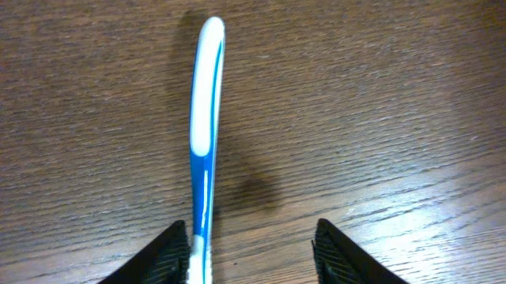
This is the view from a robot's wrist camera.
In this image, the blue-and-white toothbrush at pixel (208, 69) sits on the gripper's left.
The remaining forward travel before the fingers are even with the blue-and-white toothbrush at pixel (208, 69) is 23 mm.
